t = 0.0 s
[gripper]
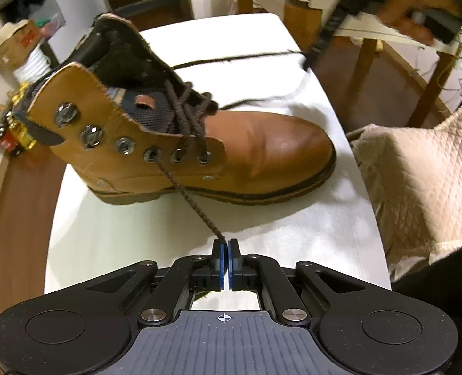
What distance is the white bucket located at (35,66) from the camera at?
Measured from the camera, the white bucket located at (35,66) is 121.0 centimeters away.
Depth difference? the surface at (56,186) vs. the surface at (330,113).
Along the optical axis, the surface at (56,186) is offset behind the surface at (330,113) by 76.3 centimeters.
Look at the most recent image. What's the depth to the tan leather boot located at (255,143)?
The camera sees the tan leather boot located at (255,143) at a depth of 21.1 centimeters.
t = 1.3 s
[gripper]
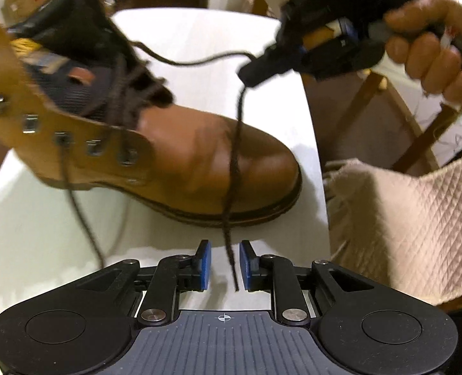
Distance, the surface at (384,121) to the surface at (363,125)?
The segment joining the surface at (384,121) and the surface at (363,125) has a length of 28.3 centimeters.
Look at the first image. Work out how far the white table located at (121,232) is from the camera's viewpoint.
The camera is separated from the white table located at (121,232) by 25.4 centimeters.
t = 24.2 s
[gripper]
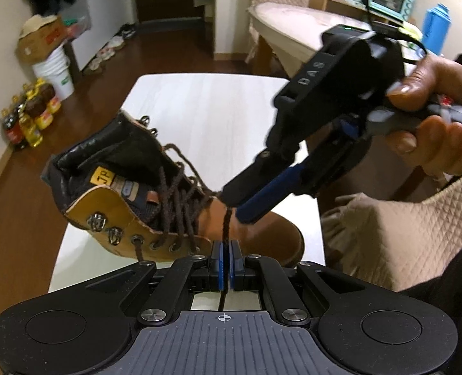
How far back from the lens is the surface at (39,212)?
From where the picture was taken, the surface at (39,212) is about 101.7 centimeters away.
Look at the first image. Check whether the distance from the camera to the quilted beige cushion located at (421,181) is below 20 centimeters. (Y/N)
N.
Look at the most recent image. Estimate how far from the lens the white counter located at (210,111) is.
The white counter located at (210,111) sits 49.0 centimeters from the camera.
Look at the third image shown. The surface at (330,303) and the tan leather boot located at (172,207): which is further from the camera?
Given the surface at (330,303) and the tan leather boot located at (172,207), the farther one from the lens is the tan leather boot located at (172,207).
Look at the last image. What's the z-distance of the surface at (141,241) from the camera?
The surface at (141,241) sits 18.7 centimeters from the camera.
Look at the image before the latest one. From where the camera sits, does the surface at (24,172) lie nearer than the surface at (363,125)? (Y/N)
Y.
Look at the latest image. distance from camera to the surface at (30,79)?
Measured from the camera, the surface at (30,79) is 130.0 centimeters away.
